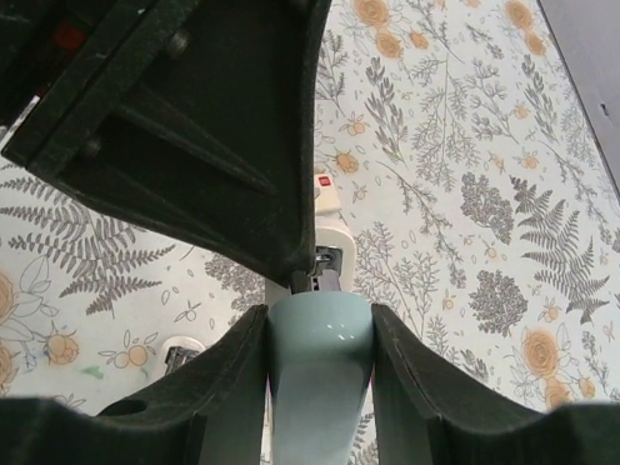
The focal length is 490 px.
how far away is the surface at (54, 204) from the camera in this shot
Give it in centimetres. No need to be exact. Approximately 32 centimetres.
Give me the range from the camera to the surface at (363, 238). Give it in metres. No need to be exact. The depth is 0.40 metres.
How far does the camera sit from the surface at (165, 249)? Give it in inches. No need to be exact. 13 inches.
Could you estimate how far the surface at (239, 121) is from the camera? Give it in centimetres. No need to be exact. Its depth is about 11 centimetres.
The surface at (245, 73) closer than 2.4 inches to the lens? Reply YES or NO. NO.
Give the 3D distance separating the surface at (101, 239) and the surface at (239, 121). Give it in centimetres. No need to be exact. My estimate is 25 centimetres.
